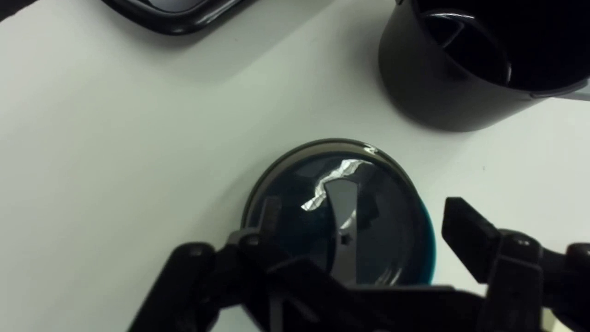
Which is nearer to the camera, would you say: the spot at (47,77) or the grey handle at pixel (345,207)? Pretty sure it's the grey handle at pixel (345,207).
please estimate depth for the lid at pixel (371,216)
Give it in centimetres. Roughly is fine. 19 centimetres or so.
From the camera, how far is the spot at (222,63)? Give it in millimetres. It's about 246 millimetres away.
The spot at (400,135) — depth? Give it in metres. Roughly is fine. It's about 0.24 metres away.
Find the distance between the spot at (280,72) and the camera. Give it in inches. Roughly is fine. Approximately 10 inches.
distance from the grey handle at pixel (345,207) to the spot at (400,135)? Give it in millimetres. The distance is about 85 millimetres.
